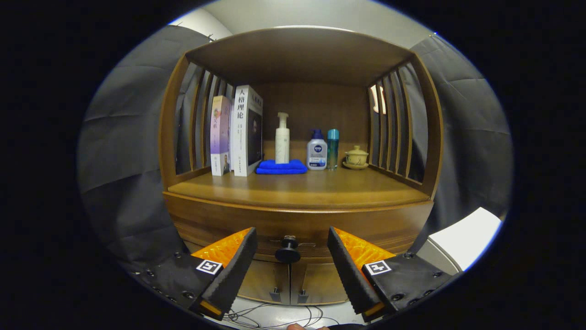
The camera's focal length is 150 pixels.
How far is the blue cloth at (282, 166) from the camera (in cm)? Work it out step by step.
Real size: about 12.0 cm
Edges: (258, 166), (305, 166)
Apparent size = 305 - 258 = 47 px
Distance from the camera = focal length * real size / apparent size = 150 * 12.0 / 47 = 38.3 cm
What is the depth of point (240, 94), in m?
0.303
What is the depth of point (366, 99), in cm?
47.1
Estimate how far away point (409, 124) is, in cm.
25.8
